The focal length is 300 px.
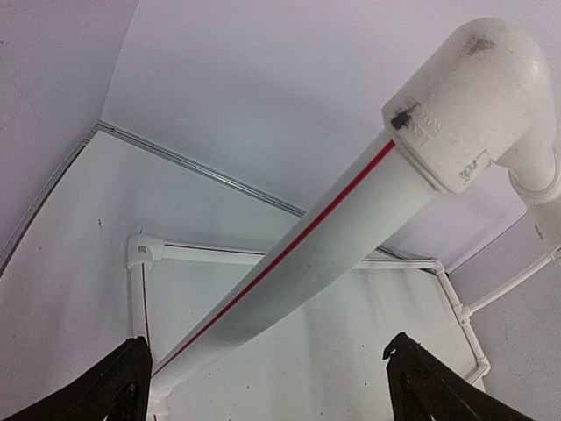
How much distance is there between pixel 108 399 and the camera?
62 mm

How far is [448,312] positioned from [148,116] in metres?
0.931

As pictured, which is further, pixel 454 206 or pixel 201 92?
pixel 454 206

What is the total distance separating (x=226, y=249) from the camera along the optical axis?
474mm

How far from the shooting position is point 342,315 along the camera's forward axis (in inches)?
20.55

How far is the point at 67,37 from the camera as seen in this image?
0.805 feet

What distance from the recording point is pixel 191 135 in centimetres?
56.5

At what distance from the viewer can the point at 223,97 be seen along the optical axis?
1.687ft

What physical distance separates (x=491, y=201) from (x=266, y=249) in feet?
2.166

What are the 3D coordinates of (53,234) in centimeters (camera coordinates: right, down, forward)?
(-29.6, 4.0, 32.8)

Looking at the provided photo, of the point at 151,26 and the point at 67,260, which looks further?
the point at 151,26

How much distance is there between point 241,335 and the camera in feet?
0.417

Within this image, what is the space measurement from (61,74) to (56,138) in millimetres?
110

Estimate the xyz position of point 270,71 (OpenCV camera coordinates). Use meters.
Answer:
(-0.005, -0.230, 0.481)

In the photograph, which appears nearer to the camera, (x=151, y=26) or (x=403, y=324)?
(x=151, y=26)

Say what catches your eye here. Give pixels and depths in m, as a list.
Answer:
- red-striped pipe (298, 272): 0.096 m

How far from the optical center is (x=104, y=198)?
0.412 meters

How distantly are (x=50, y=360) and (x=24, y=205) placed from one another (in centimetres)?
21.2
